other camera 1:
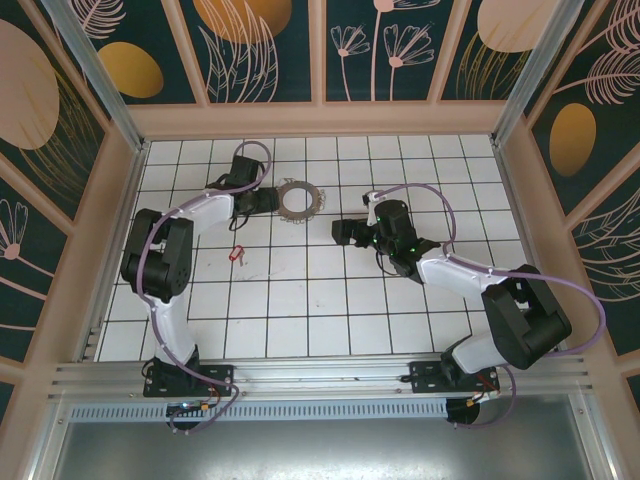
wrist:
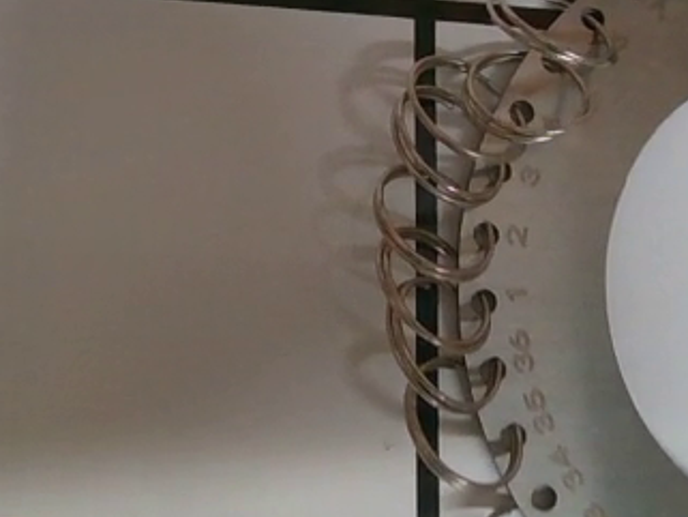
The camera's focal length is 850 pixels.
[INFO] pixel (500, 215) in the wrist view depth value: 5.8 inches
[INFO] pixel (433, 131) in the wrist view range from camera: 5.8 inches
